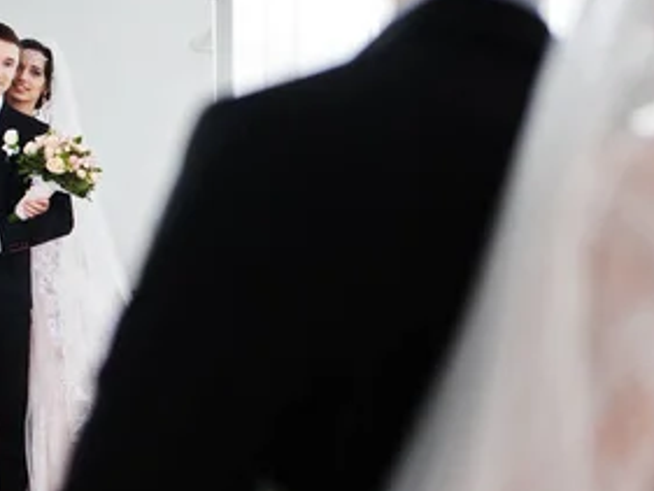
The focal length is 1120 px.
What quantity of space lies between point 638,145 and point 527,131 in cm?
6

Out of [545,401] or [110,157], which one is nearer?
[545,401]

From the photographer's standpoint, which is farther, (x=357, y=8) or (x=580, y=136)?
(x=357, y=8)

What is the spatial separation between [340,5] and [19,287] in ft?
2.13

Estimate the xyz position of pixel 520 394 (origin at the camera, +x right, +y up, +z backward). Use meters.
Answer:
(0.10, -0.08, -0.56)

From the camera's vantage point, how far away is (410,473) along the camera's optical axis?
585mm

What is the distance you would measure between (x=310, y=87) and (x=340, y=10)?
120 centimetres

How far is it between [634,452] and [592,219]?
0.38 feet

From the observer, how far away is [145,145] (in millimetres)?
1740

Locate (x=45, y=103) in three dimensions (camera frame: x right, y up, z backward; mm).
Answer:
(-415, 211, -1688)

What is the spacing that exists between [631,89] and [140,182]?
1242 millimetres

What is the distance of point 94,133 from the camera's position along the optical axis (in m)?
1.72

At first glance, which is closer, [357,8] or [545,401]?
[545,401]

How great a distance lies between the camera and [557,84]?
57 cm

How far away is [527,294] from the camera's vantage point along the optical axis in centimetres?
55

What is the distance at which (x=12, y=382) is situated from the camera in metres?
1.74

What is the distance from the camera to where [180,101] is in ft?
5.71

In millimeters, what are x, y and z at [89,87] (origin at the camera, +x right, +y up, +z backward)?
(-354, 238, -1703)

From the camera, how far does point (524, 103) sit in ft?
1.97

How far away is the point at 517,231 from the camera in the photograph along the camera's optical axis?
1.81 feet

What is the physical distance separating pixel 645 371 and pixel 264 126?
0.22 meters
